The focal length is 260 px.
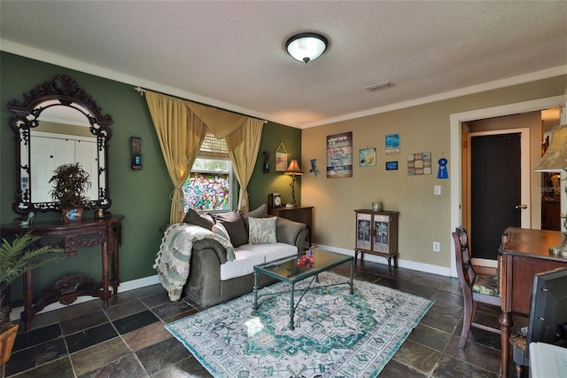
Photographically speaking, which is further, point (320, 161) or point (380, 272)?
point (320, 161)

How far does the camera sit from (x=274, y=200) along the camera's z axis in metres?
4.64

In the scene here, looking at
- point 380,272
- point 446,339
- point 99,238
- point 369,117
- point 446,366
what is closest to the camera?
point 446,366

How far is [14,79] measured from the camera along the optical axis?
2.40 m

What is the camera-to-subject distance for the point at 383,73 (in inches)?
114

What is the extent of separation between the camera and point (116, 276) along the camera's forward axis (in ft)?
9.54

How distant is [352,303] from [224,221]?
6.08ft

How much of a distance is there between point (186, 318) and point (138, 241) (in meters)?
1.30

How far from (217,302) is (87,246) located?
4.49 feet

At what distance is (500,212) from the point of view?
4082 millimetres

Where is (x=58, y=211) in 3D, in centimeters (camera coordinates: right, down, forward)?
(-231, 23, 262)

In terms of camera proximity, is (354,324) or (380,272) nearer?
(354,324)

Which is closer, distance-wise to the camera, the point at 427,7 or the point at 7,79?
the point at 427,7

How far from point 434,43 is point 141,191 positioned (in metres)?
3.51

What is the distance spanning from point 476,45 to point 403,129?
65.9 inches

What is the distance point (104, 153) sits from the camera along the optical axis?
2.88 meters

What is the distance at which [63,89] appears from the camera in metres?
2.62

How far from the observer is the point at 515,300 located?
150 centimetres

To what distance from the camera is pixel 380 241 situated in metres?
3.90

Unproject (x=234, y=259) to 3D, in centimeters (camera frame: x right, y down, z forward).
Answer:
(-52, 75, 270)

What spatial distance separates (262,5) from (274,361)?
2487 millimetres

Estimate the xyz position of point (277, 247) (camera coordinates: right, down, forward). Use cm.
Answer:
(-7, 75, 330)

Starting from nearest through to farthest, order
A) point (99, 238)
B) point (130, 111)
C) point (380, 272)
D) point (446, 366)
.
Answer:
point (446, 366)
point (99, 238)
point (130, 111)
point (380, 272)
